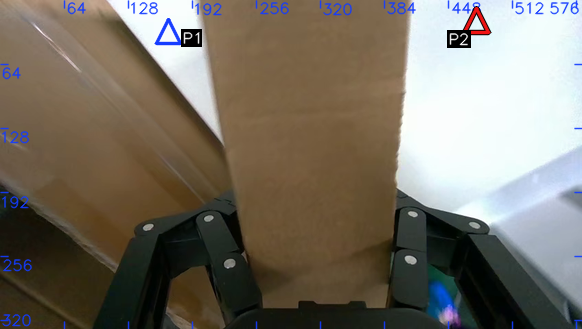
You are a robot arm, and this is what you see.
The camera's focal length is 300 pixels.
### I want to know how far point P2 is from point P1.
Approximately 284 mm

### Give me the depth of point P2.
Approximately 277 mm

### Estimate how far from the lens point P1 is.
Approximately 264 mm

